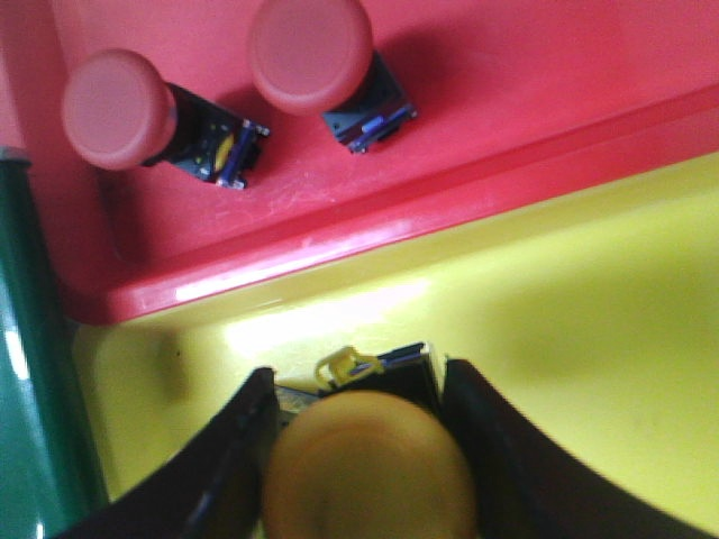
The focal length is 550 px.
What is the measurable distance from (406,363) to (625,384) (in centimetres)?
13.4

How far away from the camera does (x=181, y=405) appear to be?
26.1 cm

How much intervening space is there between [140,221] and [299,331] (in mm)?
92

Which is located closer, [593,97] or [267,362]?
[593,97]

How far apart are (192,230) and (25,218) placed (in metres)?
0.066

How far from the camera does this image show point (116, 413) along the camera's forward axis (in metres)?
0.237

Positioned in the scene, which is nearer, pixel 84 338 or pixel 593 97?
pixel 593 97

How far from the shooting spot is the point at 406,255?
0.214 metres

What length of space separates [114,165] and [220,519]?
0.141 m

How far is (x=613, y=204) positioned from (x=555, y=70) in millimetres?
55

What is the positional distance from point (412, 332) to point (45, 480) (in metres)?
0.146

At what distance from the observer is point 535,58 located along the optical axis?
213 mm

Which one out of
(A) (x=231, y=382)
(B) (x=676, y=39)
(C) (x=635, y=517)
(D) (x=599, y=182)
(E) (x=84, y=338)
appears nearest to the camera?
(C) (x=635, y=517)

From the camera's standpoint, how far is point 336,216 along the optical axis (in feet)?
0.712

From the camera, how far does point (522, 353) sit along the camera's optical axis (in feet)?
0.718

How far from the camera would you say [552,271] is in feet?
0.702

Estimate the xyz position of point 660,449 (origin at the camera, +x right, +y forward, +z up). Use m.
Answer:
(0.113, 0.208, -0.072)

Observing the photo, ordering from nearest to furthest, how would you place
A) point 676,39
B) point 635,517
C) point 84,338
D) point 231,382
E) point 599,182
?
point 635,517
point 599,182
point 676,39
point 84,338
point 231,382

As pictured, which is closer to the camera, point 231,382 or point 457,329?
point 457,329

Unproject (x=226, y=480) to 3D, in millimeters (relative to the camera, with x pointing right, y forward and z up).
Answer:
(-17, 74, -30)

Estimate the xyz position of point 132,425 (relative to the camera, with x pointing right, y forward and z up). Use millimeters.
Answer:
(-97, 243, -73)

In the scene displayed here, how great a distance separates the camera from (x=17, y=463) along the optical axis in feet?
0.661

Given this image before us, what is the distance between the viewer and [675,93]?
7.86 inches
